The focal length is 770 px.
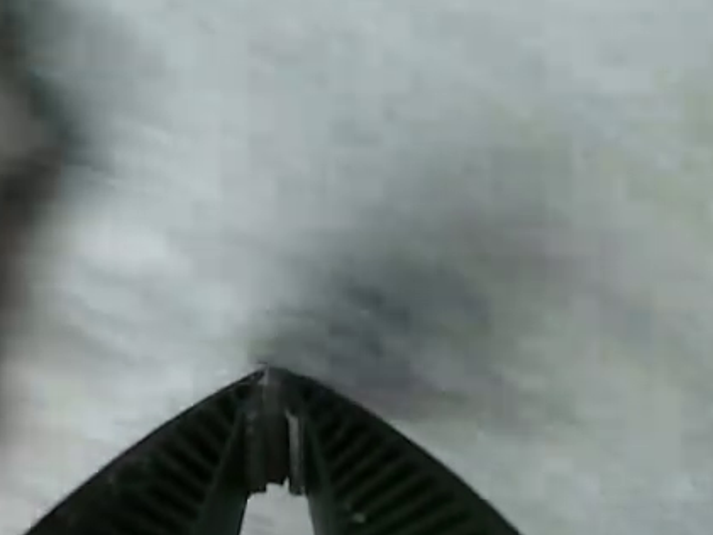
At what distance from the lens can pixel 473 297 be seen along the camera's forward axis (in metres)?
0.115

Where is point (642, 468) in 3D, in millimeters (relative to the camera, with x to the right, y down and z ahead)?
(47, 33, 132)

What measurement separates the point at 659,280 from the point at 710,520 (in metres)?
0.053

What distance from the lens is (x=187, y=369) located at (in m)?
0.125

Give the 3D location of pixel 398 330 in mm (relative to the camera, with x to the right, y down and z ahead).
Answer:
(6, 10, 118)

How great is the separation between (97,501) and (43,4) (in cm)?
6.0

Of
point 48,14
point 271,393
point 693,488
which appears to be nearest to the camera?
point 48,14

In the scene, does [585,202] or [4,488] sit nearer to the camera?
[585,202]

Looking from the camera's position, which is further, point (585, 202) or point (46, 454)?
point (46, 454)

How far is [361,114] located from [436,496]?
4.9 centimetres

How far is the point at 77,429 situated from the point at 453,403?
6.5 centimetres

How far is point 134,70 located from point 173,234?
0.025 m

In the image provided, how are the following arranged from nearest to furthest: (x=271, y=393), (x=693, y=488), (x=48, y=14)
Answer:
1. (x=48, y=14)
2. (x=271, y=393)
3. (x=693, y=488)

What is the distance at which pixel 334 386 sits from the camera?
125 millimetres

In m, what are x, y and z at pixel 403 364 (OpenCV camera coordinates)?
(0.007, 0.015, 0.122)

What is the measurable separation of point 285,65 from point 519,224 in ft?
0.128

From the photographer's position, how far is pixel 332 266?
0.371ft

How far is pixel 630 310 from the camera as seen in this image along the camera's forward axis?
0.380ft

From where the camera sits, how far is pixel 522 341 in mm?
119

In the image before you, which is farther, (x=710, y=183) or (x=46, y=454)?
(x=46, y=454)

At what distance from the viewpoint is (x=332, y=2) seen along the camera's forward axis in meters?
0.093

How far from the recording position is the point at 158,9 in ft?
0.307

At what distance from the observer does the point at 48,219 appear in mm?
109
